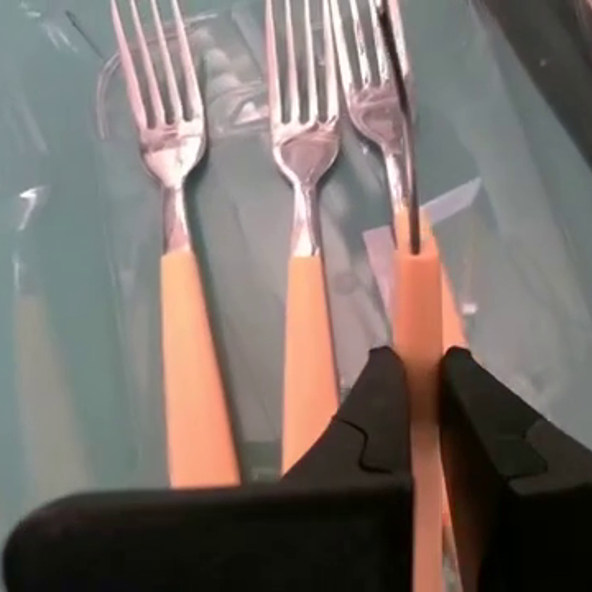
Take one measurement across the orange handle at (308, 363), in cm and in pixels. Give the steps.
True size ≈ 1.4 cm
Endpoints: (285, 363), (334, 363)
Size in pixels = 334 − 285 = 49 px
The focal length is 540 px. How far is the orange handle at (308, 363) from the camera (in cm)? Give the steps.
Distance = focal length × true size / size in pixels = 540 × 1.4 / 49 = 15.4 cm
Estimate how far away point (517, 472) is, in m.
0.061
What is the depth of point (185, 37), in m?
0.196
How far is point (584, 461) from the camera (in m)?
0.064
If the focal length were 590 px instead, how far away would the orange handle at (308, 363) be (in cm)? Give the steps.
Distance = focal length × true size / size in pixels = 590 × 1.4 / 49 = 16.9 cm
